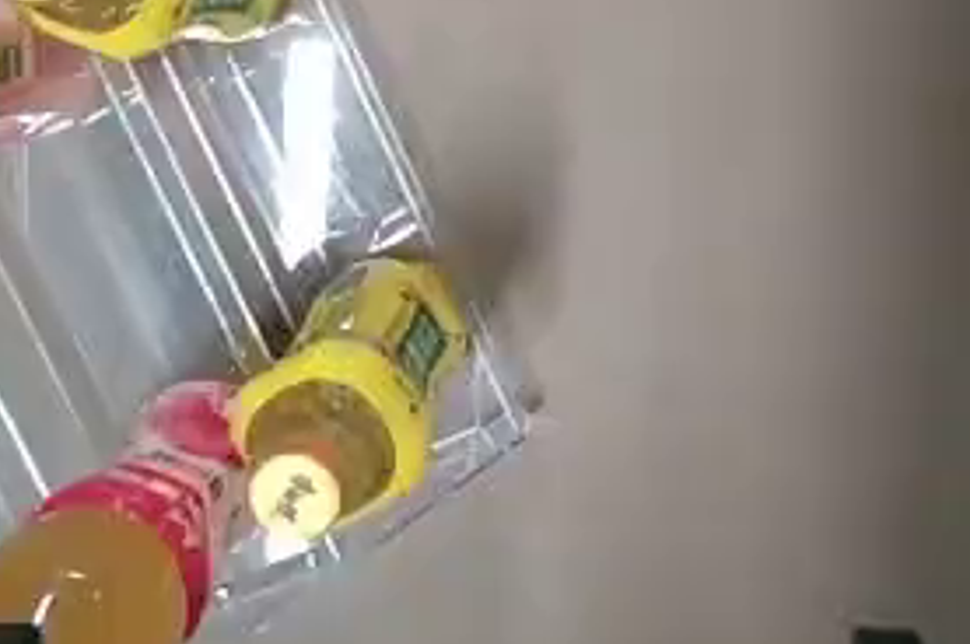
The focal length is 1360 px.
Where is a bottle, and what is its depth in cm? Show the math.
Location: (330, 425)
Edge pixels: (295, 352), (425, 463)
Size in the image = √((425 - 295)² + (463 - 352)²) = 171 px
Real size ≈ 5.9 cm
Depth = focal length · real size / size in the image = 1360 · 5.9 / 171 = 46.9 cm
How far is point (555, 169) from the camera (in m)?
0.61
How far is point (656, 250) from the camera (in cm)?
61.6
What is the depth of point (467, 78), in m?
0.61
